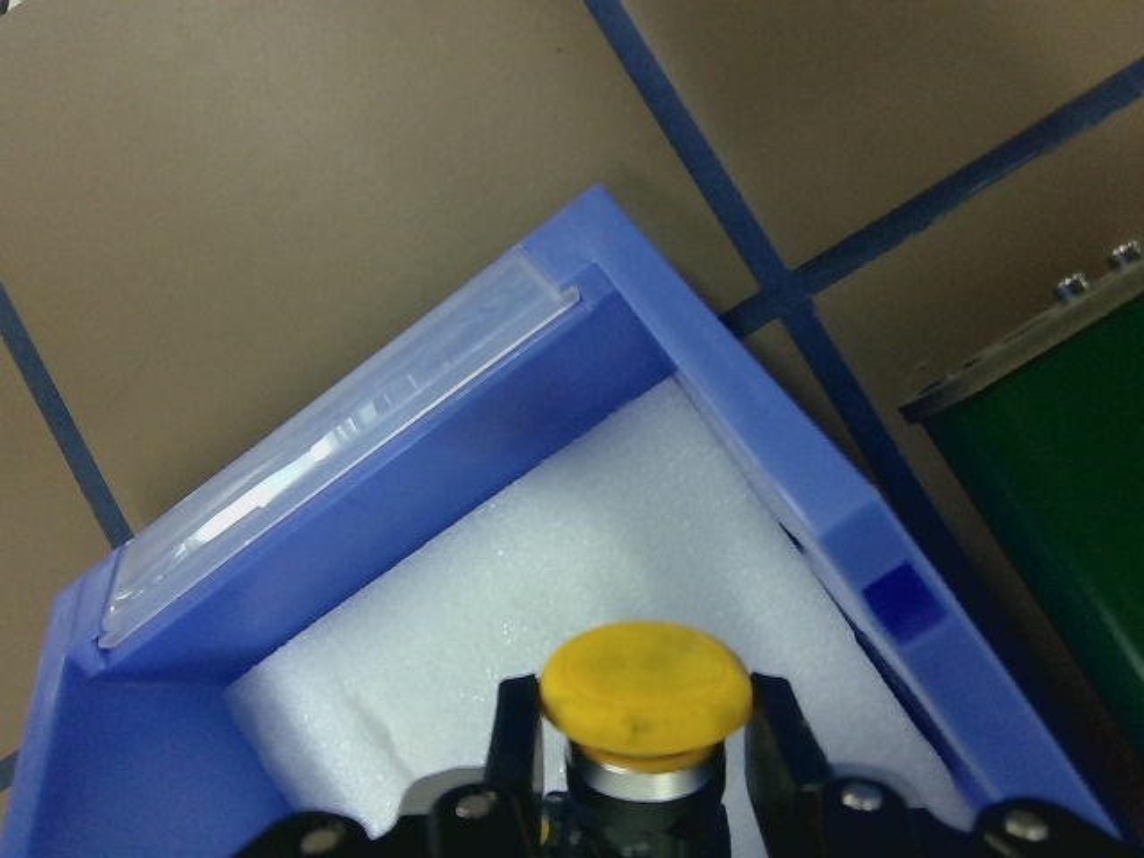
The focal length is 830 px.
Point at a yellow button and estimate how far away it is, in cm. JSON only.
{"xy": [646, 696], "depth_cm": 14.6}
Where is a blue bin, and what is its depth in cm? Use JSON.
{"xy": [136, 760], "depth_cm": 21.5}
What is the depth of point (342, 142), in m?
0.278
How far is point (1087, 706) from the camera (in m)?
0.233
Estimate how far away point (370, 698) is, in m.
0.243
